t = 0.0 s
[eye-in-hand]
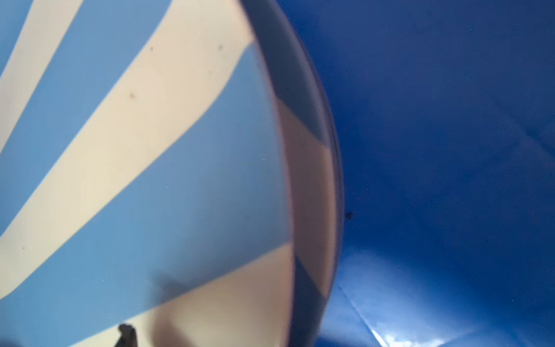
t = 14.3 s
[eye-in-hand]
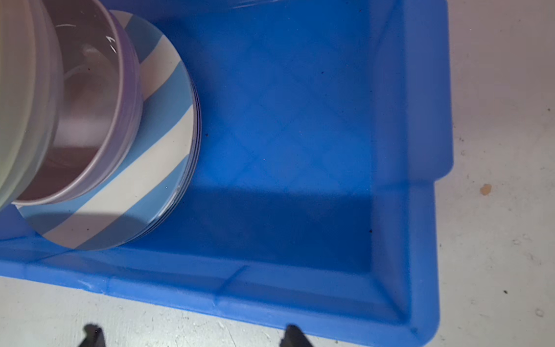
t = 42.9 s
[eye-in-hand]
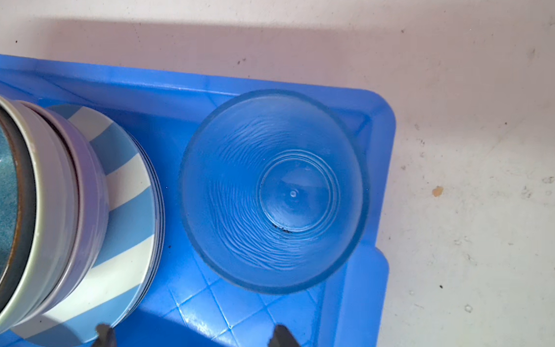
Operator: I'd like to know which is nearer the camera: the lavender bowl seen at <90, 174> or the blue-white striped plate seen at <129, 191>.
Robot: That would be the lavender bowl.
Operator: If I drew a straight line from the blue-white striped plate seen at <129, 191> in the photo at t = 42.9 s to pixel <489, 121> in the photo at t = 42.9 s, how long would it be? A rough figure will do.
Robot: About 11 inches.
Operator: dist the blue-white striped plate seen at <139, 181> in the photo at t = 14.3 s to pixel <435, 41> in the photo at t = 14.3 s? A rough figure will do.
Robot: That's roughly 8 inches.
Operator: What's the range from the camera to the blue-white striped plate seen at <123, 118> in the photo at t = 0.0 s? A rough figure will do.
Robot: That's 4 inches.
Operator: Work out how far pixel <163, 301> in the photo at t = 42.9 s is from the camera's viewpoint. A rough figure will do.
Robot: The depth is 11 inches.
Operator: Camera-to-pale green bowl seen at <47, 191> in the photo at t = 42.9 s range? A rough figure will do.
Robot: The camera is 6 inches from the pale green bowl seen at <47, 191> in the photo at t = 42.9 s.
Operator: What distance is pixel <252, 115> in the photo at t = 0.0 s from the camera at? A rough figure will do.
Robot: I'd estimate 3 inches.
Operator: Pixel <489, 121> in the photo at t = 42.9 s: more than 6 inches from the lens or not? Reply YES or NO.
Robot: YES
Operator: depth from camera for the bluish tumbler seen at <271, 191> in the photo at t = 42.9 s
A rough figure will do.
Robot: Maybe 11 inches.
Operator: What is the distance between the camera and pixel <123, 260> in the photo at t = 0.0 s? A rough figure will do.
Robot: 4 inches, roughly.
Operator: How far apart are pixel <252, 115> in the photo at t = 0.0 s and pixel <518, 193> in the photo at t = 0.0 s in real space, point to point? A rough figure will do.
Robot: Looks like 3 inches.
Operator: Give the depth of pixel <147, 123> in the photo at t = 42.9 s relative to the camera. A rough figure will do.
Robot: It's about 12 inches away.
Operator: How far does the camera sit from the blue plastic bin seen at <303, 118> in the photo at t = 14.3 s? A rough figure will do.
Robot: Estimated at 11 inches.
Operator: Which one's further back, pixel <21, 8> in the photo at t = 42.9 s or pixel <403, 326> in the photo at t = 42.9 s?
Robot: Pixel <21, 8> in the photo at t = 42.9 s sits farther back.
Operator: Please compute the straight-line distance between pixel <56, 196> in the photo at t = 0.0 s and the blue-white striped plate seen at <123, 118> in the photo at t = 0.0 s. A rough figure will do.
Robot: Best guess: 2 inches.
